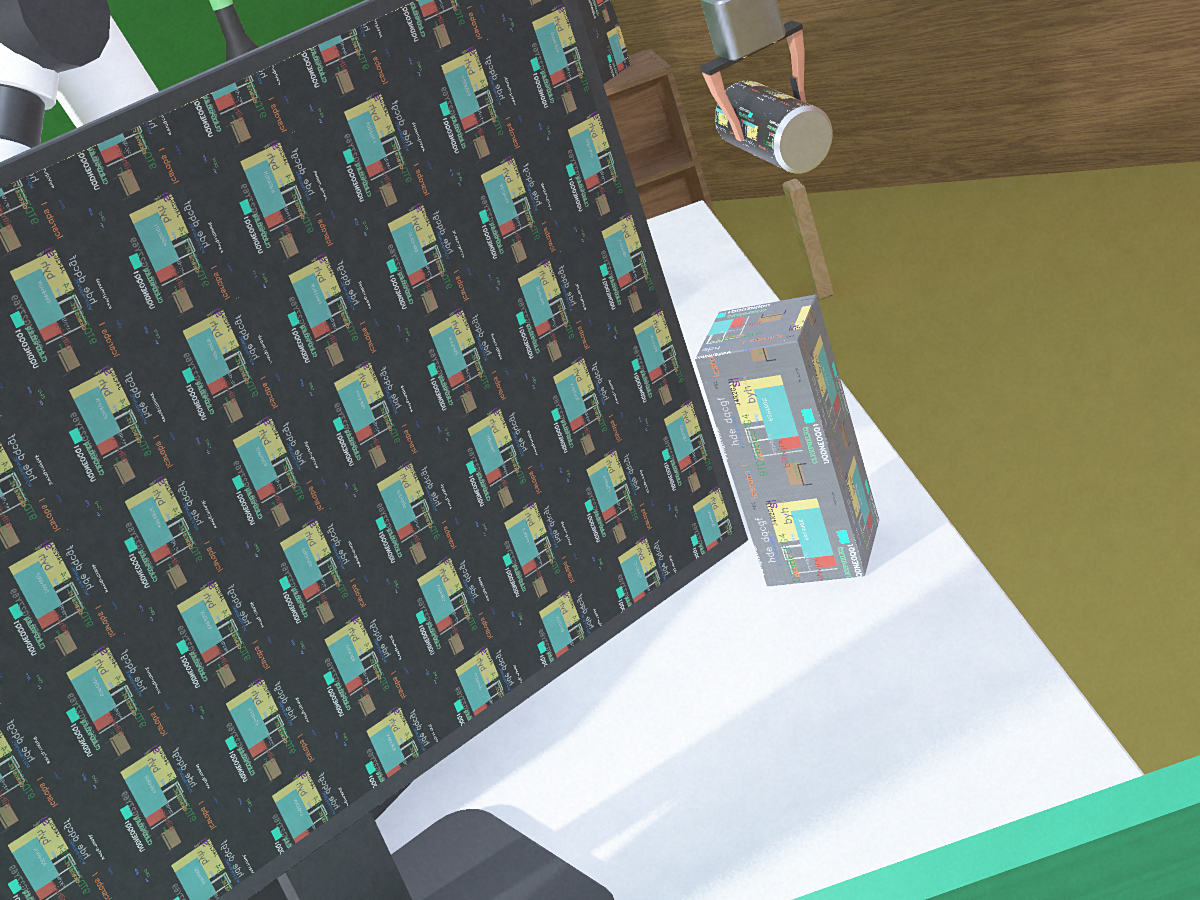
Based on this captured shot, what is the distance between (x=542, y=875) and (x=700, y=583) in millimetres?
306

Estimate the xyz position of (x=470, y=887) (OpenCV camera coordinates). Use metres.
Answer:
(-0.074, 0.251, 0.949)

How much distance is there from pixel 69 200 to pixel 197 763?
0.280 m

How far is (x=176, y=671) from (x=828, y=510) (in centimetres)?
47.7

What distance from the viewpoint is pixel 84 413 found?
0.751 m

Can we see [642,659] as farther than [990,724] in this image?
Yes

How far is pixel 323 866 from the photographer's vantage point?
0.881 metres

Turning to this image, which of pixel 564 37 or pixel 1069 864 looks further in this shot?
pixel 564 37

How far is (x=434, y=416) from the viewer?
861mm

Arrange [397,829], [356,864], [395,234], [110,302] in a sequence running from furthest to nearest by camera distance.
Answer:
[397,829] → [356,864] → [395,234] → [110,302]

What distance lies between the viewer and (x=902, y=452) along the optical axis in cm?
274.0

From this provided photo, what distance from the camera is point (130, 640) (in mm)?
784

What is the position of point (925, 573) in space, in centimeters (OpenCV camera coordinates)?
(21.8, 8.3, 110.7)

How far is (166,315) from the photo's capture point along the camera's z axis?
766 mm

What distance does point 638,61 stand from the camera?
2.528 meters

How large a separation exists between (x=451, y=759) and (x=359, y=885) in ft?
0.645

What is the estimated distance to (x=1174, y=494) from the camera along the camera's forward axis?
2379 mm
